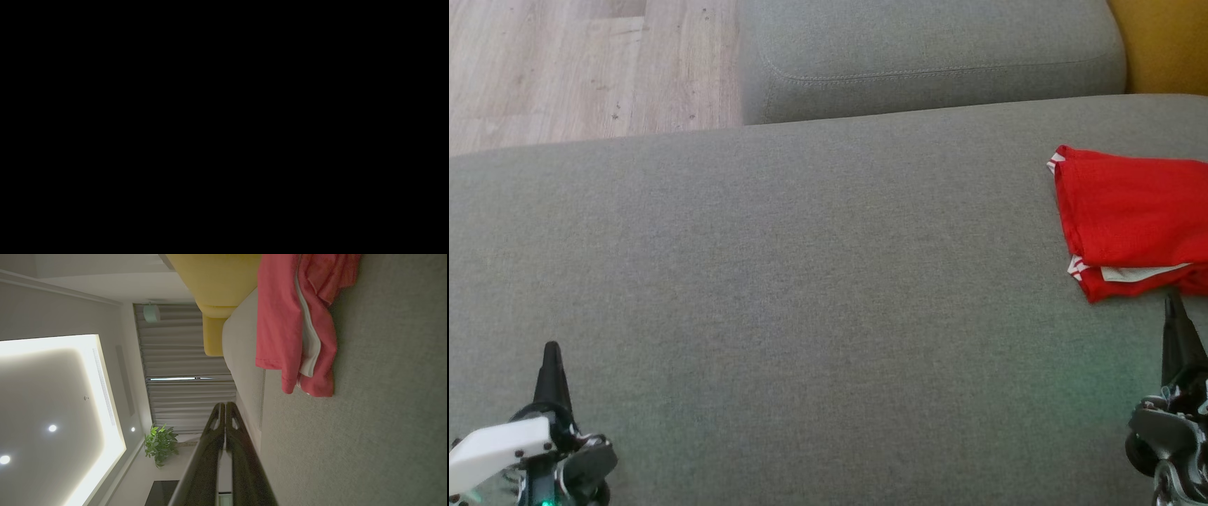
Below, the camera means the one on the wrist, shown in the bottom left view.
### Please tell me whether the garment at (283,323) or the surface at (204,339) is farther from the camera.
The surface at (204,339)

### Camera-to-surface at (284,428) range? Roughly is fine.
0.3 metres

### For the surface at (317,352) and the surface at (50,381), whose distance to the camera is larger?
The surface at (50,381)

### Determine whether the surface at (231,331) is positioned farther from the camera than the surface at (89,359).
No

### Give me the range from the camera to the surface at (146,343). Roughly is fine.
3.5 metres

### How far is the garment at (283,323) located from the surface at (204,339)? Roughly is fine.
2.7 metres

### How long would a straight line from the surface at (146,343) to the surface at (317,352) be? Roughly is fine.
3.9 metres

